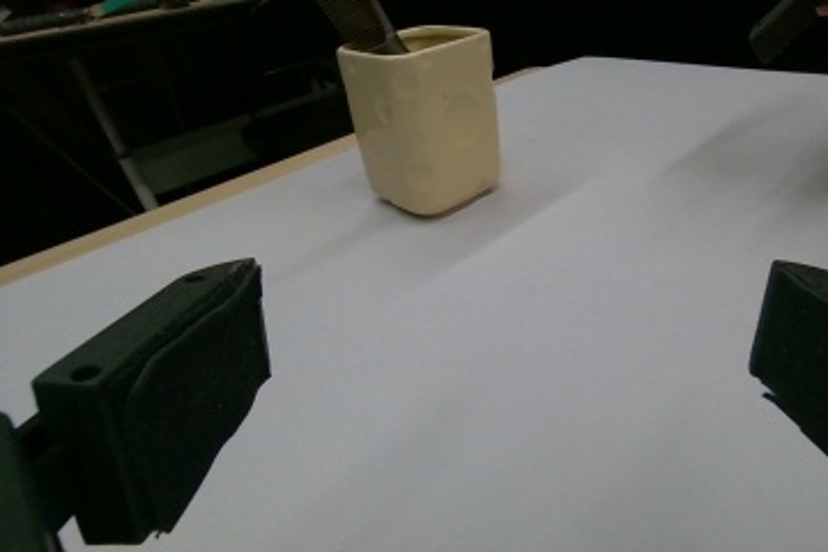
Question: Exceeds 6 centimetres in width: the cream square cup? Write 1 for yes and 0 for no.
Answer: 1

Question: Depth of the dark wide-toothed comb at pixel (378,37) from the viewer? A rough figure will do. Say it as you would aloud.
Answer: Thirty-one centimetres.

